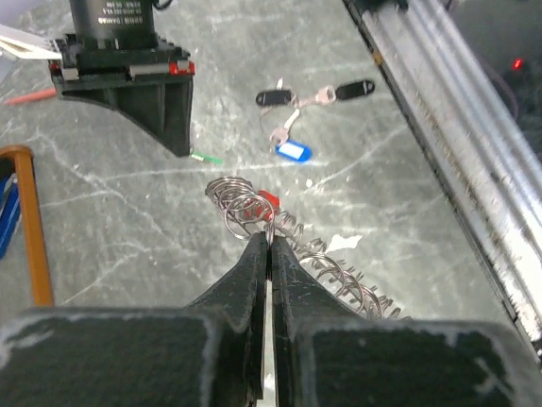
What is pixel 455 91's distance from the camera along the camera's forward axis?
42.2cm

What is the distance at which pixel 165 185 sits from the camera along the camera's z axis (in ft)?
1.67

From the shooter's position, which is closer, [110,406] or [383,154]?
[110,406]

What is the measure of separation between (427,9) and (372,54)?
8.1 cm

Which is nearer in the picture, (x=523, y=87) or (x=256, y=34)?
(x=523, y=87)

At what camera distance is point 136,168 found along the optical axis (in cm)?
52.7

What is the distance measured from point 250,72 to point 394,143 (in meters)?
0.22

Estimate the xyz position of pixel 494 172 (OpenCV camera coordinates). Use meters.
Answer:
(0.242, -0.034, 0.395)

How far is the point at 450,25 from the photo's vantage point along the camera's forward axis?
0.44 metres

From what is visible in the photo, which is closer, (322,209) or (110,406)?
(110,406)

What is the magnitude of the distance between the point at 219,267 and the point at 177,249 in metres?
0.06

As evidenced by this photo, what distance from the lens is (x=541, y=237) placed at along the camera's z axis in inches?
14.58

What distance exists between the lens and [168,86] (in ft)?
0.98

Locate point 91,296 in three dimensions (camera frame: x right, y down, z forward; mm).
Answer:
(-247, 127, 508)

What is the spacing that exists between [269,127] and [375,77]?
0.477 ft

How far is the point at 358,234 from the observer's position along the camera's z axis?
0.42 m

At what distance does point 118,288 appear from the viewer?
19.62 inches
